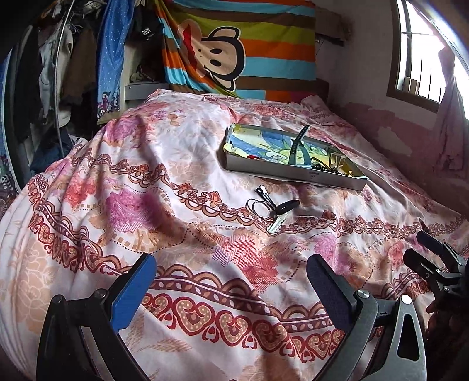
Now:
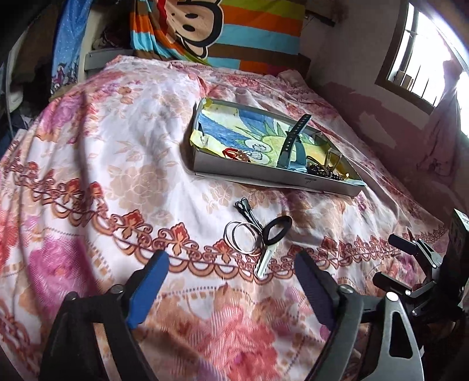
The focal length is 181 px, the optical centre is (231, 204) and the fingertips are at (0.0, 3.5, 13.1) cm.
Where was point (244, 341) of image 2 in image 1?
[253, 260]
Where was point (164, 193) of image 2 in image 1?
[206, 174]
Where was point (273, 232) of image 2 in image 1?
[283, 207]
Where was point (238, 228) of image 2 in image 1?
[256, 203]
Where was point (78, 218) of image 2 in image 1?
[148, 183]
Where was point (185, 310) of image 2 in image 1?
[213, 231]
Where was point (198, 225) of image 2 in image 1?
[228, 195]
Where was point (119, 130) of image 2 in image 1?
[172, 142]
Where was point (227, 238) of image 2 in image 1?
[248, 207]
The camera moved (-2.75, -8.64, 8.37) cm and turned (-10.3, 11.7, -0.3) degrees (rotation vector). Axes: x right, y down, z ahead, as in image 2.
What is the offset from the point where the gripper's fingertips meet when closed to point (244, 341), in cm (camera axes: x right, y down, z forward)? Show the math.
Match in image 1: (253, 260)
Lens distortion: too large to triangulate
Depth ≈ 11.7 cm
Right of the camera ≈ 1.0 cm
Down from the camera ≈ 11.2 cm
Offset = (right, down, depth) - fingertips = (1.0, 11.2, 11.7) - (0.0, 3.5, 13.1) = (1.0, 7.7, -1.4) cm
Between the fingers? no
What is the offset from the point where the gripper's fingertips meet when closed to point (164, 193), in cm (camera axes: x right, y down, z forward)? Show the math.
Match in image 1: (206, 174)
Lens distortion: small
Corrected for the turn = (206, 174) rotated by (10.3, -11.7, 0.3) degrees = (165, 136)
Parallax in y = 136 - 193 = -57 px
Pixels from centre = 136 - 204 = -68 px
Depth = (focal length * move down - pixels from centre * move ahead) / parallax = (181 * (-8.64) - (-68) * 8.37) / (-57) = (-1563.84 - (-569.16)) / (-57) = -994.68 / (-57) = 17.5 cm
Right of the camera ≈ -6.8 cm
Down from the camera ≈ -1.1 cm
Offset = (right, down, depth) - fingertips = (-6.8, -1.1, 17.5) - (0.0, 3.5, 13.1) = (-6.8, -4.6, 4.4) cm
Between the fingers? no
